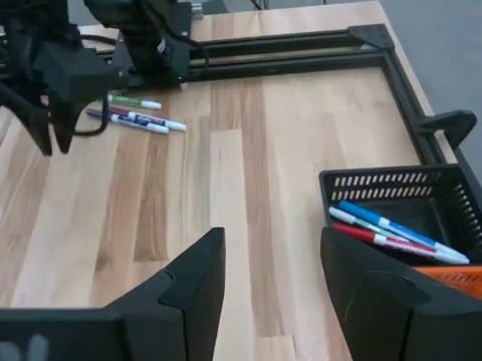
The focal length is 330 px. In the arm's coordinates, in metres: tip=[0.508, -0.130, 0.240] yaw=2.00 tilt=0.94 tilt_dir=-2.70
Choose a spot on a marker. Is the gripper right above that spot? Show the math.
Marker: pixel (434, 254)
Where the gripper would land: (258, 341)
Gap right in the image ≈ 0.183 m
Gap up in the image ≈ 0.077 m
Image right, in the arm's axes = (cos(yaw), sin(yaw)) = (cos(2.00), sin(2.00)) = (-0.416, 0.909)
Image up, in the arm's axes = (-sin(yaw), cos(yaw)) = (-0.909, -0.416)
Move = gap right * image right + gap up * image up = 0.183 * (-0.416, 0.909) + 0.077 * (-0.909, -0.416) = (-0.146, 0.134) m
New position = tip + move = (0.508, -0.130) + (-0.146, 0.134) = (0.362, 0.004) m
Distance to move = sqrt((-0.146)^2 + 0.134^2) = 0.198 m
Lined up (within 0.02 m)? 0.198 >= 0.02, so no
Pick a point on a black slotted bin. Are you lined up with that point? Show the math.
Black slotted bin: pixel (420, 196)
Where the gripper would land: (258, 341)
Gap right in the image ≈ 0.193 m
Gap up in the image ≈ 0.151 m
Image right, in the arm's axes = (cos(yaw), sin(yaw)) = (cos(2.00), sin(2.00)) = (-0.416, 0.909)
Image up, in the arm's axes = (-sin(yaw), cos(yaw)) = (-0.909, -0.416)
Move = gap right * image right + gap up * image up = 0.193 * (-0.416, 0.909) + 0.151 * (-0.909, -0.416) = (-0.218, 0.113) m
New position = tip + move = (0.508, -0.130) + (-0.218, 0.113) = (0.290, -0.017) m
Distance to move = sqrt((-0.218)^2 + 0.113^2) = 0.246 m
Lined up (within 0.02 m)? 0.246 >= 0.02, so no
